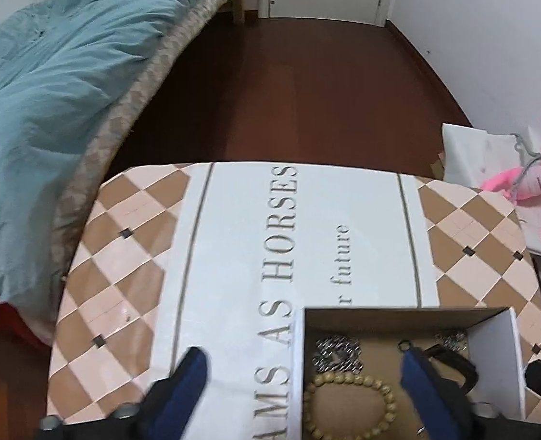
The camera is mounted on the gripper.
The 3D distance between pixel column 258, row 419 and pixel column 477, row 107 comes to 129 cm.
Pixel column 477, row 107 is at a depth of 93 cm.
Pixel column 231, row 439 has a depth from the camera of 19 cm.
